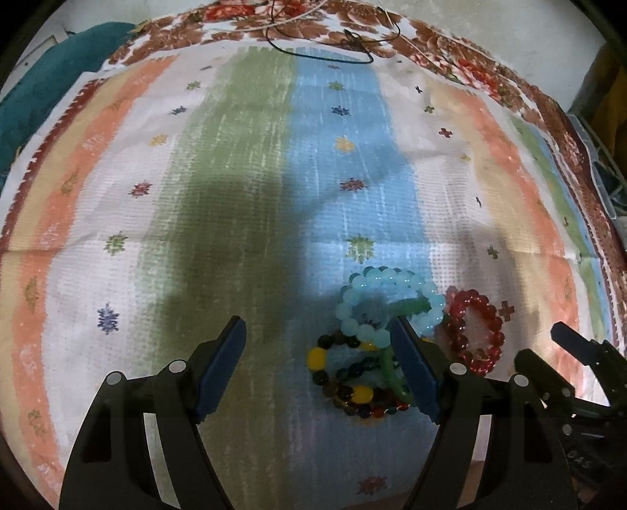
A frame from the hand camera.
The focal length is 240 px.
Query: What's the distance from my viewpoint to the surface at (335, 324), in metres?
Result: 0.150 metres
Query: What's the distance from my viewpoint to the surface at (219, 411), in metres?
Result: 0.115 metres
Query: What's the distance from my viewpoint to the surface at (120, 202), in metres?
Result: 0.154 metres
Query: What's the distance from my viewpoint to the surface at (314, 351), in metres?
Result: 0.138 metres
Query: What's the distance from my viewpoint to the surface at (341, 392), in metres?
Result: 0.127 metres
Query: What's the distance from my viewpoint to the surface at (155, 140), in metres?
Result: 0.184 metres
